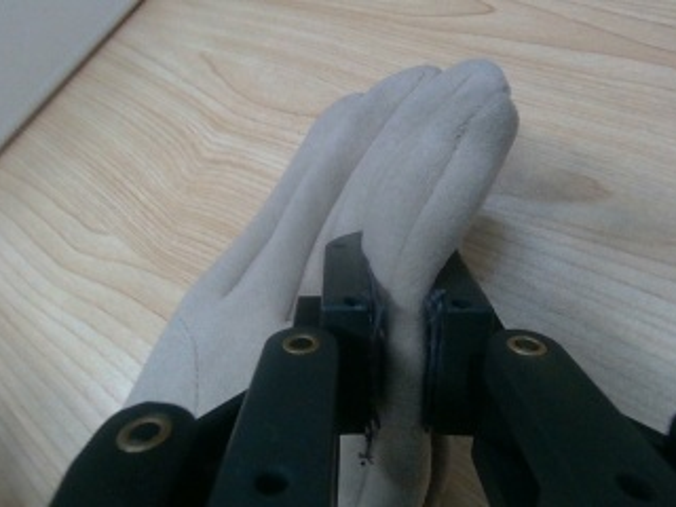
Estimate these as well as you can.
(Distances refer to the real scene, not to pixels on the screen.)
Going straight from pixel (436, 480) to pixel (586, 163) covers 10 cm.
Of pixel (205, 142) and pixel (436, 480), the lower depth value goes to pixel (436, 480).
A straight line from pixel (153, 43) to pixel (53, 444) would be 20 cm long.
